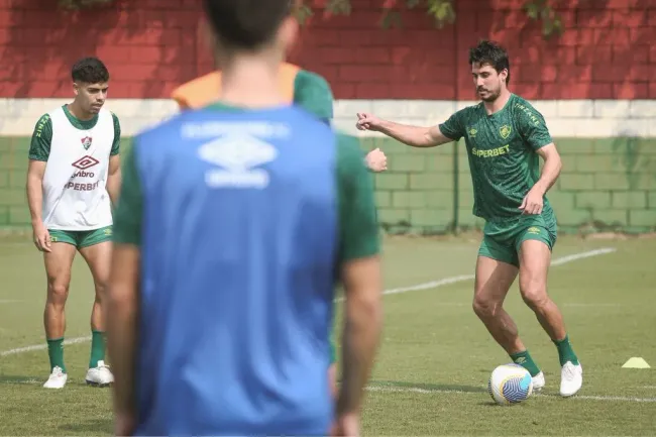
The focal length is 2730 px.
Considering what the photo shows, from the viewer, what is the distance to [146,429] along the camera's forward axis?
5953 mm

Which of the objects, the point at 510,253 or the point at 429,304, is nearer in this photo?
the point at 510,253

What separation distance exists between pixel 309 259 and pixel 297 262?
50mm

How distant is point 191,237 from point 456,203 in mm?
36595

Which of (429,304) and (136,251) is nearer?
(136,251)

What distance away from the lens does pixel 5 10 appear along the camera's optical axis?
42.0 metres

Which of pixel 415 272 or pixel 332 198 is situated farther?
pixel 415 272

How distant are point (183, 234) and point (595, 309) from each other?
22291mm

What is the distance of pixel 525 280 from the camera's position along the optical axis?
17641mm

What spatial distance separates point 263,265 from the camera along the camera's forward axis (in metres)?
5.69

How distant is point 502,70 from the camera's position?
18250mm

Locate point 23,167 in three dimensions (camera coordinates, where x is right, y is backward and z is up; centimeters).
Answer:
(-471, -4225, 80)

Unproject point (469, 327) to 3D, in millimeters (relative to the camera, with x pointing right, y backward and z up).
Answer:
(1332, -25656, -1024)

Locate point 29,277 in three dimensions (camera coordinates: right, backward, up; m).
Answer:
(-3.73, -34.12, -0.73)

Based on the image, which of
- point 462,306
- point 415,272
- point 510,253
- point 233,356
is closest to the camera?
point 233,356

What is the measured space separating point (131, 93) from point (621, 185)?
7.66m

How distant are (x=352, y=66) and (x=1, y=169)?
569 cm

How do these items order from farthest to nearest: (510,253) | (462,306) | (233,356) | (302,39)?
(302,39), (462,306), (510,253), (233,356)

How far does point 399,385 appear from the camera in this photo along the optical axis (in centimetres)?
1880

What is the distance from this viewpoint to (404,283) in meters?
32.7

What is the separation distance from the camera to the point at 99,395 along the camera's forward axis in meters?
17.9

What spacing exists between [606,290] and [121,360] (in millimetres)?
25164

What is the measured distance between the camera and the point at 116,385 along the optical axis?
593cm
